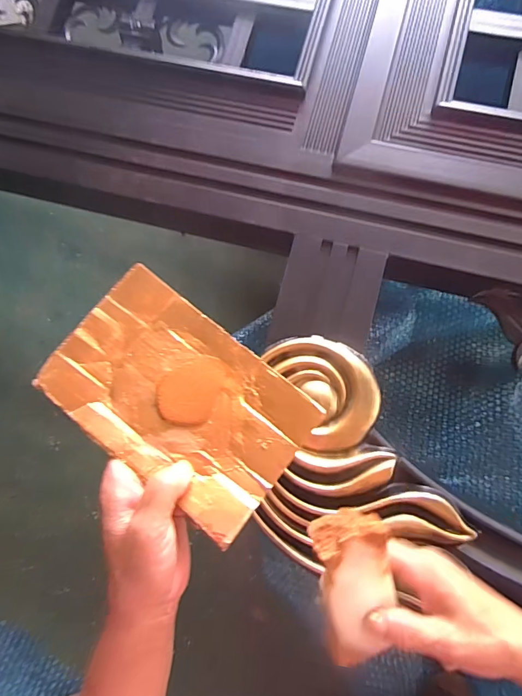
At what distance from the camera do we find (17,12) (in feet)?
1.87

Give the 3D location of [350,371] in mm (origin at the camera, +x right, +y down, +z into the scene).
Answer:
(88, 23, 400)

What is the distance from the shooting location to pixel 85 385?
281 mm

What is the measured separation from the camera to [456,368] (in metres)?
0.73

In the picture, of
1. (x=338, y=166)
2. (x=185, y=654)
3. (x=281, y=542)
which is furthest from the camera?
(x=185, y=654)

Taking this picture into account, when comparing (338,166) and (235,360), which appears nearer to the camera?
(235,360)

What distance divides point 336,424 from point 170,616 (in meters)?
0.21

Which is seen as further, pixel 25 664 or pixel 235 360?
pixel 25 664

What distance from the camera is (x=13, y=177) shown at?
1.617 feet

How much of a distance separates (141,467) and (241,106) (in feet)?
1.35

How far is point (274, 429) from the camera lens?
284mm

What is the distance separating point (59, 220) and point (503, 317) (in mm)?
728

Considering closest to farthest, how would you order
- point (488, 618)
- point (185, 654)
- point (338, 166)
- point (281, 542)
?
point (488, 618) → point (281, 542) → point (338, 166) → point (185, 654)

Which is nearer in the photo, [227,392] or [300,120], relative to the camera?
[227,392]

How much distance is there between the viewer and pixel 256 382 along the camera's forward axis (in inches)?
11.49

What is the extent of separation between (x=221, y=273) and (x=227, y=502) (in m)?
0.52

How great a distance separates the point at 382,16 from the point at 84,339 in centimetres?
49.2

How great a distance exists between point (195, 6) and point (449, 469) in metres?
0.78

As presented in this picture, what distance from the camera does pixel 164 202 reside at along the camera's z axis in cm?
45.7

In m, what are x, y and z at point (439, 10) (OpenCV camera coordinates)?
(0.204, -0.385, 0.467)

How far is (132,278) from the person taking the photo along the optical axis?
0.941ft

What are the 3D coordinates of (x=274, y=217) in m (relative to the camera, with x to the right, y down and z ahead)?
(0.015, -0.143, 0.449)

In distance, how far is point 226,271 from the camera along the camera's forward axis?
0.73 metres
